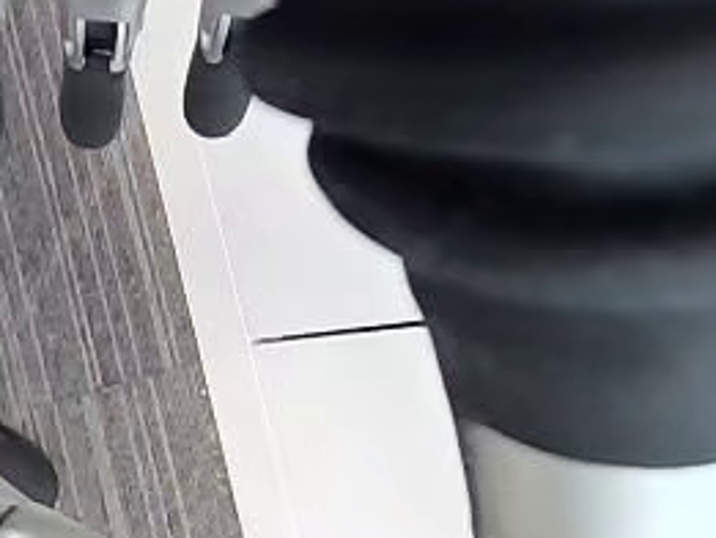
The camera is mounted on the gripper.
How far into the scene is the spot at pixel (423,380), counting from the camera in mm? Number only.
448

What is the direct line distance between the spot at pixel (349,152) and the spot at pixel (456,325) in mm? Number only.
15

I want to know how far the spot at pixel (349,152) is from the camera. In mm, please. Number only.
65

